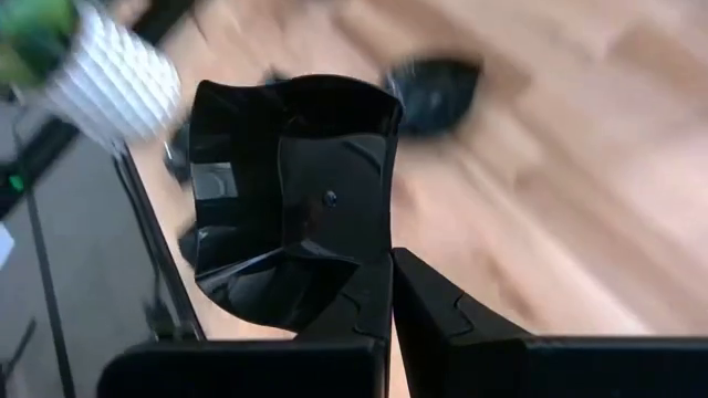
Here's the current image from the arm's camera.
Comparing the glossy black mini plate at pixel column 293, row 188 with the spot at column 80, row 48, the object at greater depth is the spot at column 80, row 48.
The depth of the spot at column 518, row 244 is 27 centimetres.
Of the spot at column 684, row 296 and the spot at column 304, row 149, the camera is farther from the spot at column 684, row 296.
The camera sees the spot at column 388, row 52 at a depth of 37 centimetres.
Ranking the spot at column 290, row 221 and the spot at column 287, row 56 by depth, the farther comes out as the spot at column 287, row 56.
